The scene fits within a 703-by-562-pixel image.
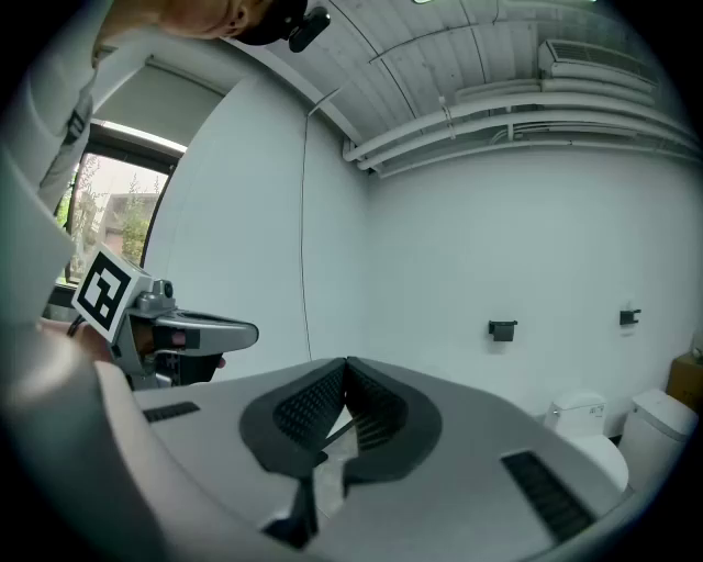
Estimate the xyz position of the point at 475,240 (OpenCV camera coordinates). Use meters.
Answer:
(0.939, -0.280, 1.069)

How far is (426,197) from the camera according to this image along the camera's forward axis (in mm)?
1342

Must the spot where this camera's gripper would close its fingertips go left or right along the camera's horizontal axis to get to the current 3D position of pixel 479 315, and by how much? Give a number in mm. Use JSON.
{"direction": "right", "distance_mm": 920}

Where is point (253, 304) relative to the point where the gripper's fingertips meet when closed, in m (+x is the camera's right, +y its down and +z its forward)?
(-0.482, 0.081, 0.645)

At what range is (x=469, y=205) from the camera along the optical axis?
1.110 metres

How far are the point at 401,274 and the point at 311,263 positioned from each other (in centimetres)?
78.1

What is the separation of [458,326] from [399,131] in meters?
1.591

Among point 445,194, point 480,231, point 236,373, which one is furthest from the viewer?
point 445,194

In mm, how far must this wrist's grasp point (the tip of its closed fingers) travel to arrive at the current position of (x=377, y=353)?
1493

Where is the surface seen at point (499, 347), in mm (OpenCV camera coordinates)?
(1024, 482, 867)

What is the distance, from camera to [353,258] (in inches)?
56.46

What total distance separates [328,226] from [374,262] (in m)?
0.597

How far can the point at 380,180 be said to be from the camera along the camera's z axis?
1.673 m

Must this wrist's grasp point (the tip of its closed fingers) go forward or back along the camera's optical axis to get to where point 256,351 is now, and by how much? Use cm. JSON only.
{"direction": "forward", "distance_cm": 63.0}

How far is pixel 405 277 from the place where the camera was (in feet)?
4.533

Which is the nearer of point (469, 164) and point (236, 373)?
point (236, 373)

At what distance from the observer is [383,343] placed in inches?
55.56

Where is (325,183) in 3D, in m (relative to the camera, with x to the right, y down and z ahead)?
(-0.201, -0.744, 1.198)

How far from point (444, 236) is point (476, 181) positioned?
0.577m

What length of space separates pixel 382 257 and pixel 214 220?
1317mm

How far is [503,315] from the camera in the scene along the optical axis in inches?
34.89

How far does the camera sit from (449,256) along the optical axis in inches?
46.42

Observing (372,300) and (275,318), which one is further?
(372,300)

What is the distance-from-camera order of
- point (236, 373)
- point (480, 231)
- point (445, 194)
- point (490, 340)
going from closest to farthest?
point (236, 373) → point (490, 340) → point (480, 231) → point (445, 194)

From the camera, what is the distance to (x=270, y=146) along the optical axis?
81.7 cm

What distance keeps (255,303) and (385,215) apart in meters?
1.388

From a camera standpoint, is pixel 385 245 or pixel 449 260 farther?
pixel 385 245
